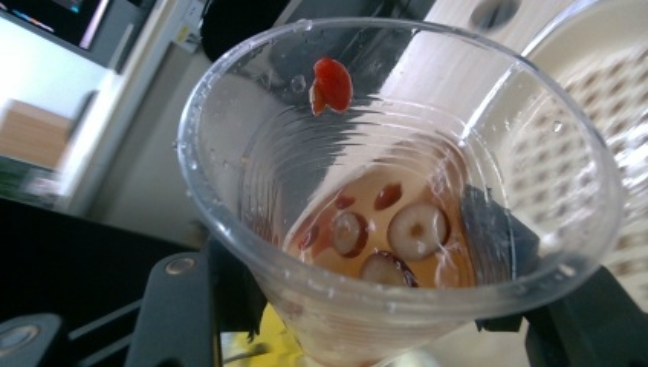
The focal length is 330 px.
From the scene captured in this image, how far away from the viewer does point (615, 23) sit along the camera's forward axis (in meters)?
0.159

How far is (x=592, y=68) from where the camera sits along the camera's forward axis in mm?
167

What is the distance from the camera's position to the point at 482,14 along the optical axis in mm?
355

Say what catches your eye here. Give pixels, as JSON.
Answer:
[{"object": "clear plastic cup", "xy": [398, 199]}]

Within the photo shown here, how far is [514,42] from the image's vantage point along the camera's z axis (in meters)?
0.320

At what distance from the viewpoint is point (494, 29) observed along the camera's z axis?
1.114 ft

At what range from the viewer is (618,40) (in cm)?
16.1
